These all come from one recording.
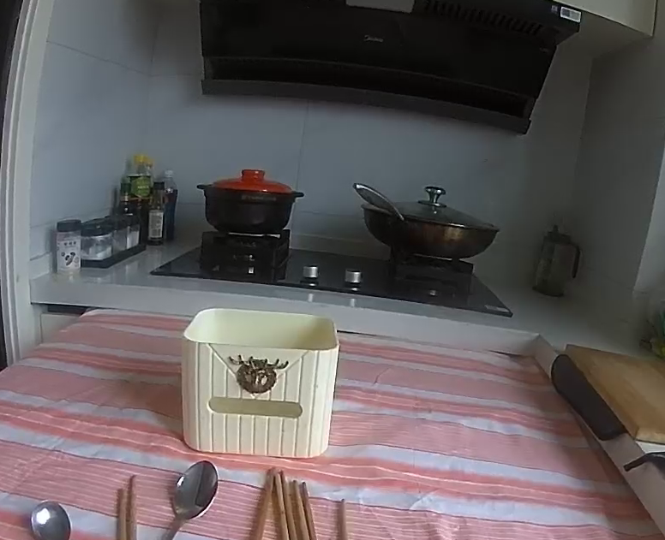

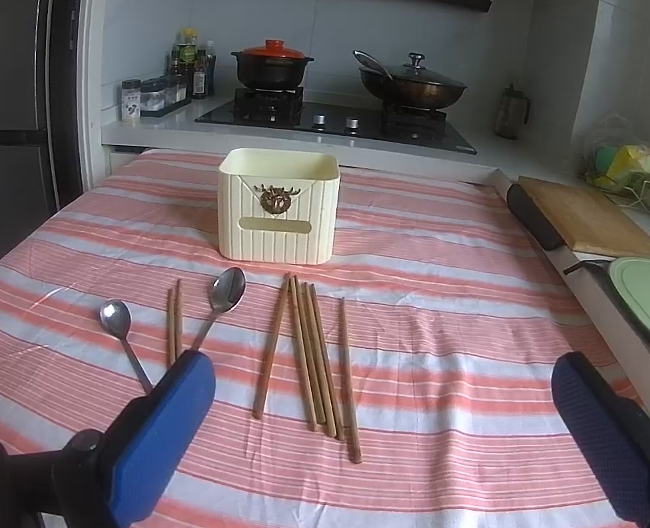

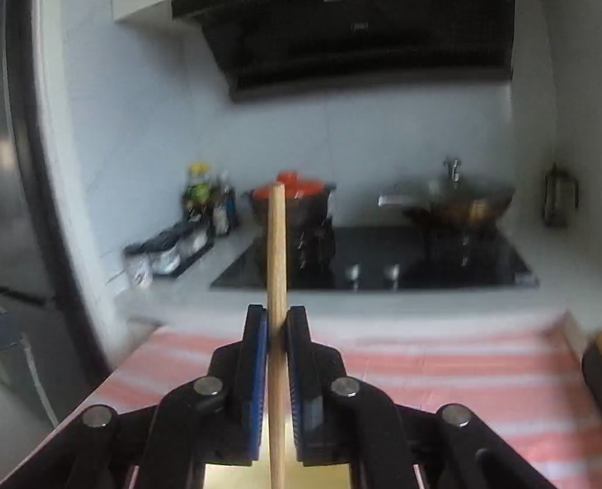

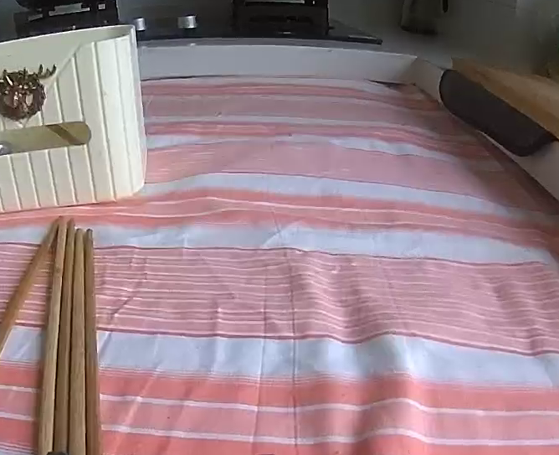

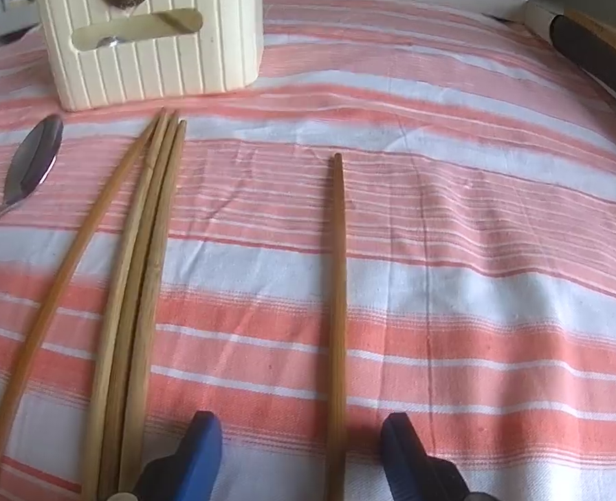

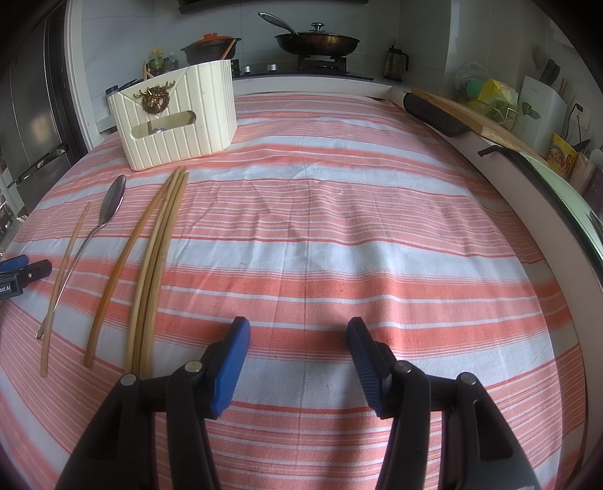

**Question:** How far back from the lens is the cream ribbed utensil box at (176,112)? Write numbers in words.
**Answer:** Twenty-one centimetres

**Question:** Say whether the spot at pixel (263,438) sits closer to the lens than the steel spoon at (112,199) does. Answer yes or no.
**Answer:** Yes

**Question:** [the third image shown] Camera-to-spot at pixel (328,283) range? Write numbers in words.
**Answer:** Eighty centimetres

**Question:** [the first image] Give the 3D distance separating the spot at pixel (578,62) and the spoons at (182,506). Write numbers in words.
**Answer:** One hundred fifty-two centimetres

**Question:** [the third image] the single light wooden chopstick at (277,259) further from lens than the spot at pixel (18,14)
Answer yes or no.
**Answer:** No

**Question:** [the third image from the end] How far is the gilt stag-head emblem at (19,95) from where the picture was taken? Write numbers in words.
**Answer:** Thirty-two centimetres

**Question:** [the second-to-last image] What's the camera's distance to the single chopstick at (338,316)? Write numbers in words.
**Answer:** Fifteen centimetres

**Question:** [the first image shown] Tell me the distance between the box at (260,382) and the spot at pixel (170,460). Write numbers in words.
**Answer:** Thirteen centimetres

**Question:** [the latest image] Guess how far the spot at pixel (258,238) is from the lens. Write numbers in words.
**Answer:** Seventeen centimetres

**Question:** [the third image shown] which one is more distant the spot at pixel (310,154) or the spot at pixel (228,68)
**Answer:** The spot at pixel (310,154)

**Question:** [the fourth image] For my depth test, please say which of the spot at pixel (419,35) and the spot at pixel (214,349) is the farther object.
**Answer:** The spot at pixel (419,35)

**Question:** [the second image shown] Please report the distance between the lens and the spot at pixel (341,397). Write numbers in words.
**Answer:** Thirty-seven centimetres

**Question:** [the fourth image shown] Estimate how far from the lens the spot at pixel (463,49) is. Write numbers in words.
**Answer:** One hundred one centimetres

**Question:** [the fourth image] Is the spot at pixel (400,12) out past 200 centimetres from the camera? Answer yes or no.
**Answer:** No

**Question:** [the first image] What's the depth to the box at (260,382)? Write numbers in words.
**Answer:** Fifty-one centimetres

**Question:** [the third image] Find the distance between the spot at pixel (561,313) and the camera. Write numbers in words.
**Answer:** Fifty-five centimetres

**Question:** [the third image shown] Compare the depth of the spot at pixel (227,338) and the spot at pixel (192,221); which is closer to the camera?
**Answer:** The spot at pixel (227,338)

